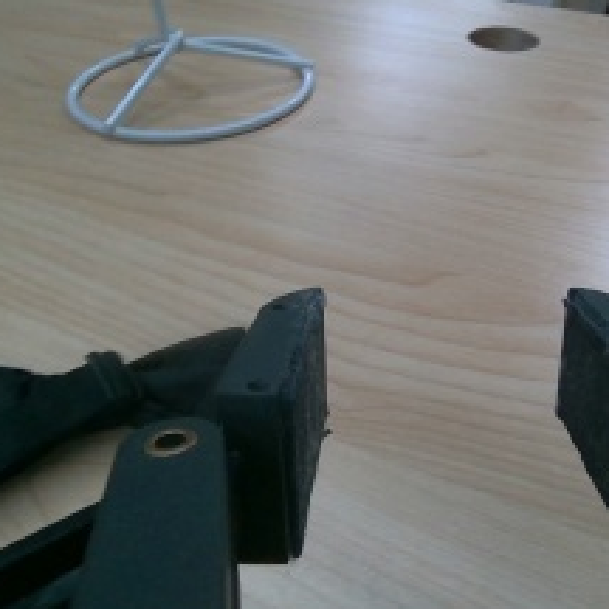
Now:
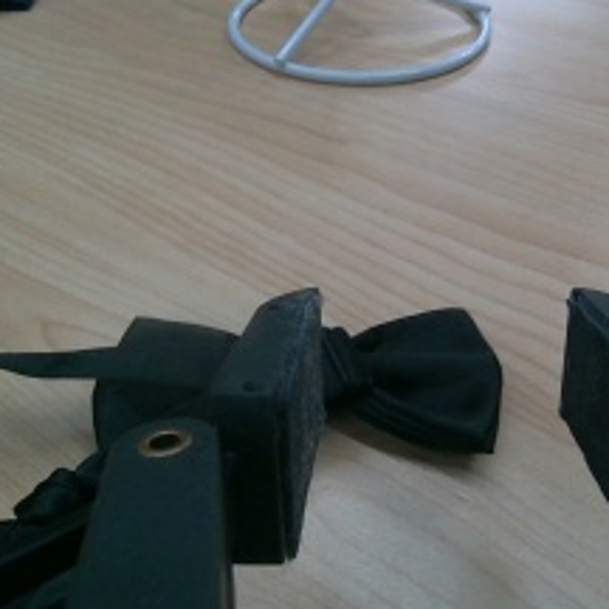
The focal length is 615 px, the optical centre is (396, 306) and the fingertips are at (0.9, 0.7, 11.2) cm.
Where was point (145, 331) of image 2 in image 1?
out of view
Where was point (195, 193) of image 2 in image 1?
[16, 251]
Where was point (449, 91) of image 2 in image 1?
[269, 141]
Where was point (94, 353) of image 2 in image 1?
out of view
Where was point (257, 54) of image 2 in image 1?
[89, 121]
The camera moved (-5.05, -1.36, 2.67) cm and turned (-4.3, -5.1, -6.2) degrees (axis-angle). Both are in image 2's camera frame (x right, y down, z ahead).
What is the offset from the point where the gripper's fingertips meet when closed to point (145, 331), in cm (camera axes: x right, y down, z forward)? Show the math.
Same point in image 1: out of view, so can't triangulate
Depth ≈ 15.6 cm
Right of the camera = (x - centre x) × depth / focal length = (145 - 396) × 15.6 / 615 = -6.4 cm
Down from the camera = (y - centre y) × depth / focal length = (331 - 306) × 15.6 / 615 = 0.6 cm
Offset = (right, down, depth) - fingertips = (-6.4, 0.6, 15.6) - (0.9, 0.7, 11.2) = (-7.3, -0.1, 4.4) cm
Is that point where the fingertips would close? no
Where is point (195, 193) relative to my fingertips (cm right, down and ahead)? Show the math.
Same point in image 1: (16, 251)
Lens distortion: small
Without the rotation = (16, 251) rotated by (4.3, 5.1, 6.2) degrees = (94, 171)
Disparity in x = 94 - 195 = -101 px
Pixels from centre = 94 - 396 = -302 px
Depth = (focal length × move right - pixels from centre × move ahead) / disparity = (615 × (-5.05) - (-302) × 2.67) / (-101) = (-3105.75 - (-806.34)) / (-101) = -2299.41 / (-101) = 22.8 cm
Right of the camera = (x - centre x) × depth / focal length = (195 - 396) × 22.8 / 615 = -7.5 cm
Down from the camera = (y - centre y) × depth / focal length = (193 - 306) × 22.8 / 615 = -4.2 cm
Offset = (right, down, depth) - fingertips = (-7.5, -4.2, 22.8) - (0.9, 0.7, 11.2) = (-8.4, -4.9, 11.6) cm
Is that point where the fingertips would close? no
